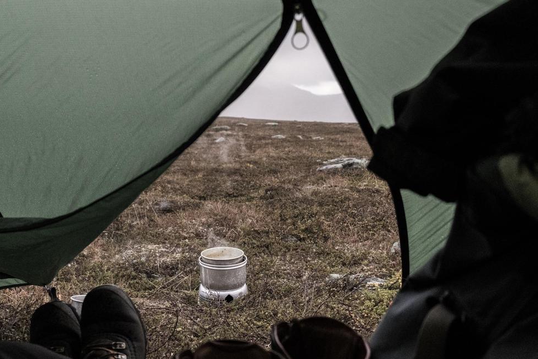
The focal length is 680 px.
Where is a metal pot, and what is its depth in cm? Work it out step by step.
Position in the image: (222, 275)
Edges: (200, 275), (245, 275)
Apparent size = 245 - 200 = 45 px
Real size: about 20.1 cm
Distance from the camera = focal length * real size / apparent size = 680 * 20.1 / 45 = 303.7 cm
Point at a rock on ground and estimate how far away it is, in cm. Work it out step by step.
Position in the image: (358, 279)
Edges: (326, 276), (385, 282)
Apparent size = sqrt((385 - 326)^2 + (282 - 276)^2) = 59 px
Real size: about 27.8 cm
Distance from the camera = focal length * real size / apparent size = 680 * 27.8 / 59 = 320.4 cm
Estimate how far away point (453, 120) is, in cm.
147.1
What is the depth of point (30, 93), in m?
2.176
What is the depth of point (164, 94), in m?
2.146
